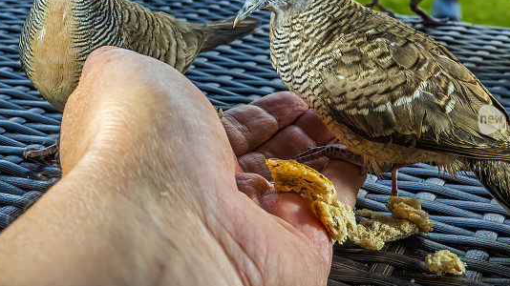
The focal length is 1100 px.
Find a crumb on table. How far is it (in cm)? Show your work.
Location: (380, 230)
Opposite edges: (350, 234), (417, 227)
Size in the image = √((417 - 350)² + (234 - 227)²) = 67 px
True size ≈ 2.7 cm
Distance from the camera = focal length · true size / size in the image = 1100 · 2.7 / 67 = 44.3 cm
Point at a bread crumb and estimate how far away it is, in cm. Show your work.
Location: (314, 195)
Opposite edges: (270, 158), (352, 231)
Size in the image = √((352 - 270)² + (231 - 158)²) = 110 px
True size ≈ 4.1 cm
Distance from the camera = focal length · true size / size in the image = 1100 · 4.1 / 110 = 41.0 cm
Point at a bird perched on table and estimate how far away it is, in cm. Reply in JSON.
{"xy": [405, 97], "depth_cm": 45.2}
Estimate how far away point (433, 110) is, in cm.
45.0
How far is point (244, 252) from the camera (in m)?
0.361
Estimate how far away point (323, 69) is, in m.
0.464
